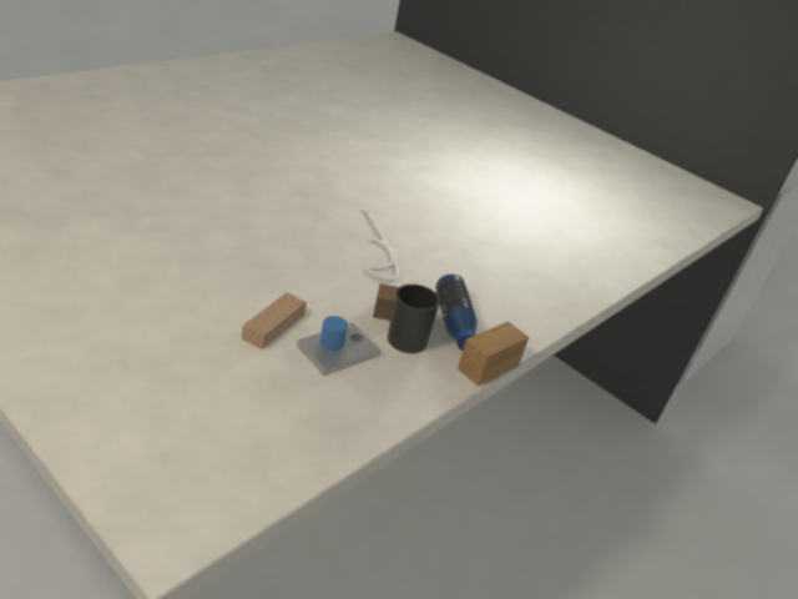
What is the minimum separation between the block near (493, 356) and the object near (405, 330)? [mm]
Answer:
55
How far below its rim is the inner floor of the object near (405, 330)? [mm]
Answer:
74
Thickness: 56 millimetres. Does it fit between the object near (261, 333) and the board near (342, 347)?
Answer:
No
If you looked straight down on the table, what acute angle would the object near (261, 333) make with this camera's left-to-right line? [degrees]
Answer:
62
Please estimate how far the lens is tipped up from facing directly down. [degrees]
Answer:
55
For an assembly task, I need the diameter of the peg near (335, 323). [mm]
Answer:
34
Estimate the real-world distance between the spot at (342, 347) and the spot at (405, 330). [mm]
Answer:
91
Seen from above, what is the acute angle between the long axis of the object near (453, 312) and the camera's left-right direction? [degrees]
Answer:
83
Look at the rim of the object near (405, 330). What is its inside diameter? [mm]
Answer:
56
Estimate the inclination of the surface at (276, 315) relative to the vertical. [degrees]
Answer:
89
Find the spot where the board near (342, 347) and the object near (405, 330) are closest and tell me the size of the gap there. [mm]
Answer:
28
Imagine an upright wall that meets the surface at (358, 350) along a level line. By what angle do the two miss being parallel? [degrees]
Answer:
89
